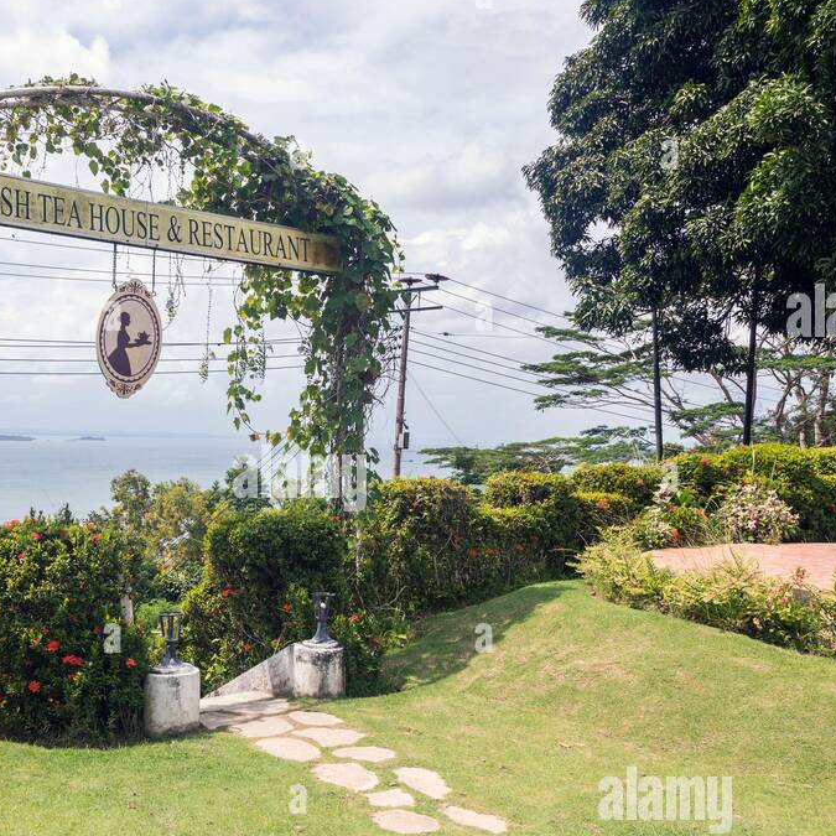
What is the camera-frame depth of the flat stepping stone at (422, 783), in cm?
621.1
